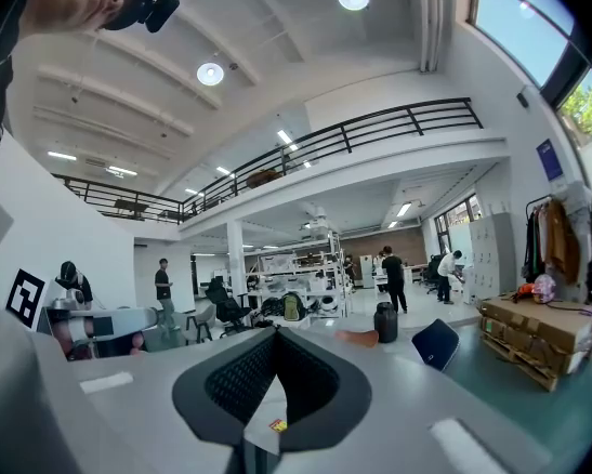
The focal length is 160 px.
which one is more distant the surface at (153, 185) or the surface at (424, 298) surface at (153, 185)
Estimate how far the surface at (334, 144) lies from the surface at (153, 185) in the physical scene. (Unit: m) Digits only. 8.02
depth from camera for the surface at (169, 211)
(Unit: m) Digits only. 4.36
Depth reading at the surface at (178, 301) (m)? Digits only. 4.66
